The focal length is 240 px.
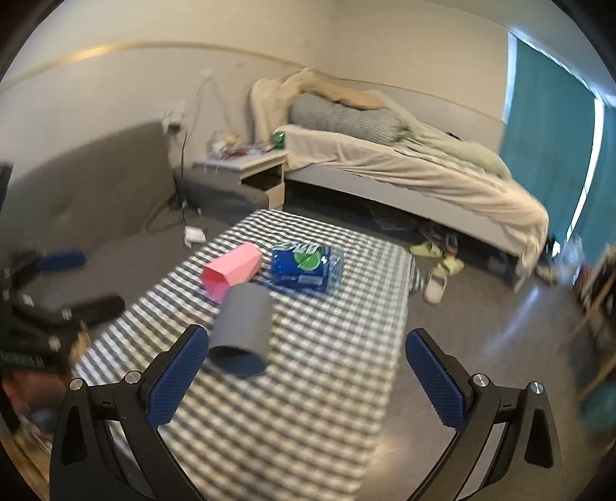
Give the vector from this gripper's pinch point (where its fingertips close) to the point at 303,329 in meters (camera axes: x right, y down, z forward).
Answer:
(-0.007, 0.064, 0.199)

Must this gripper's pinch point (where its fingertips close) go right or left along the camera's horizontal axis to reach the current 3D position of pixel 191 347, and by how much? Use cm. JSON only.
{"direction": "left", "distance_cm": 5.2}

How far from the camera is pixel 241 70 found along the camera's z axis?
3.822ft

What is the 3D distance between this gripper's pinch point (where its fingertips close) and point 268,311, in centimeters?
16.9

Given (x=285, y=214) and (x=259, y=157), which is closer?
(x=285, y=214)

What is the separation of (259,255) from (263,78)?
159.8cm

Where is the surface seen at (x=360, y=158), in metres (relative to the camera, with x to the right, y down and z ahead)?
(0.328, -0.623, 1.363)

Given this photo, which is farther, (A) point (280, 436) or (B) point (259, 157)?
(B) point (259, 157)

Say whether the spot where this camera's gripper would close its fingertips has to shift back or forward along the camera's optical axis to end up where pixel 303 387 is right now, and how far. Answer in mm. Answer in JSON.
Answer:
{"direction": "forward", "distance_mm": 127}

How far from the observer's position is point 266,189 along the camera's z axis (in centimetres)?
148.8

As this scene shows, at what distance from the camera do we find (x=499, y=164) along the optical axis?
1330 mm

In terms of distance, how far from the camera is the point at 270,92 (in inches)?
55.11

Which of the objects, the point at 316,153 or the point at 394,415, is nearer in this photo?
the point at 394,415

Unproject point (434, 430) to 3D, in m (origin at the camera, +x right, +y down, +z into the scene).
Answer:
(0.448, 0.612, 0.591)

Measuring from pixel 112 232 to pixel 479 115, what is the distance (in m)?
3.325

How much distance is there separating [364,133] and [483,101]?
75.19 inches

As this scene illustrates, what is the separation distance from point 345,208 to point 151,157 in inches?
56.63

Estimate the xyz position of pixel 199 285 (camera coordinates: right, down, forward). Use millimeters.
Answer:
(-186, 46, 374)

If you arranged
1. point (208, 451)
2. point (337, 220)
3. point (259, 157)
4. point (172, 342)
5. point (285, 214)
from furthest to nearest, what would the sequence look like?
point (337, 220) > point (259, 157) > point (285, 214) > point (172, 342) > point (208, 451)

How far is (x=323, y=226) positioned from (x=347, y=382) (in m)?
0.387

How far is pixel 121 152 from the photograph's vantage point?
69.7 cm

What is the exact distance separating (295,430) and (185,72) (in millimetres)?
1495

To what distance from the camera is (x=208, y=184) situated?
3.084 feet

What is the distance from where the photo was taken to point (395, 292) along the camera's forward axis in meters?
0.405

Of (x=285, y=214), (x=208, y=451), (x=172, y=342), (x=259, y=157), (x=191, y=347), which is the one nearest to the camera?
(x=191, y=347)

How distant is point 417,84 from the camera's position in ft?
6.414

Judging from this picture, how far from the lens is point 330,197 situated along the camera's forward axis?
1871 millimetres
